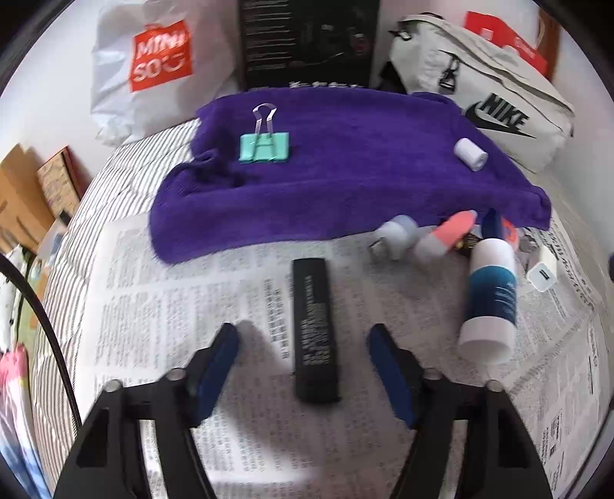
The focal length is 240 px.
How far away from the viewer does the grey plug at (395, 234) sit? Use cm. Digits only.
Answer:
13.1
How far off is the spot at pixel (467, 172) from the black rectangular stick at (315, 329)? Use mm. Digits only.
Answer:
237
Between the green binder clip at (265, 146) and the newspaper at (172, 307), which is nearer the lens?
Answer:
newspaper
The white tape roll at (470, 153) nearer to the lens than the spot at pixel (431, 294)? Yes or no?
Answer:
No
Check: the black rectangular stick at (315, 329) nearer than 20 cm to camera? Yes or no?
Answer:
Yes
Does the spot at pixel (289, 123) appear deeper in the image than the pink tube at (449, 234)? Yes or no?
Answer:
Yes
